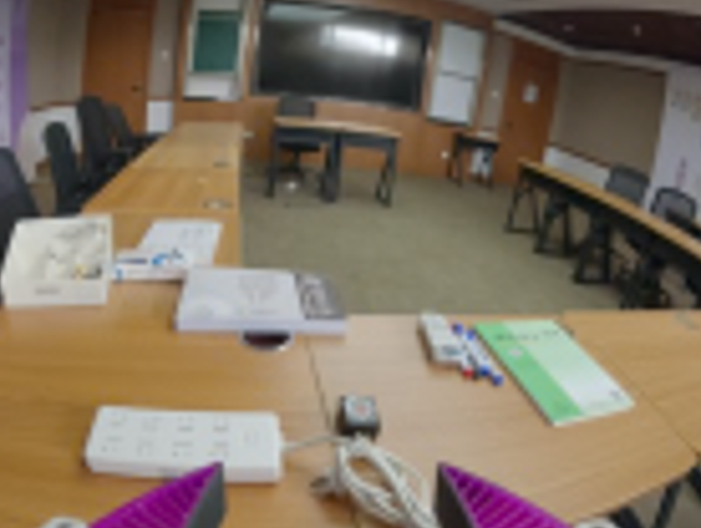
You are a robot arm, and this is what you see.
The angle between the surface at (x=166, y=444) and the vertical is 89°.
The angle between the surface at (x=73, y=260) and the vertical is 60°.
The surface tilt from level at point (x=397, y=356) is 0°.
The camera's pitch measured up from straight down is 68°.
